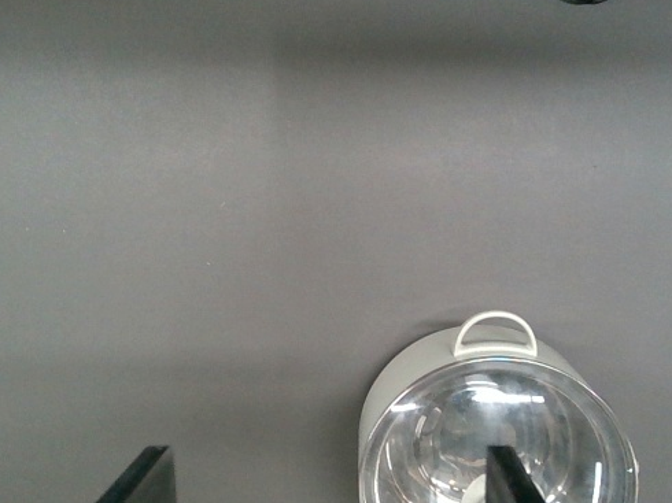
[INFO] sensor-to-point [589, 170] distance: 54.8 centimetres
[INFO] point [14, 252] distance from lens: 60.0 centimetres
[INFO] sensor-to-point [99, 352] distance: 60.1 centimetres
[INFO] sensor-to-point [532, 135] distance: 55.0 centimetres
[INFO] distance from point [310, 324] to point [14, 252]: 34.0 centimetres
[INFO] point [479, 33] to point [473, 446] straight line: 43.3 centimetres
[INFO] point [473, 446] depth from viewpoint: 55.6 centimetres
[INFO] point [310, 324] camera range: 58.1 centimetres
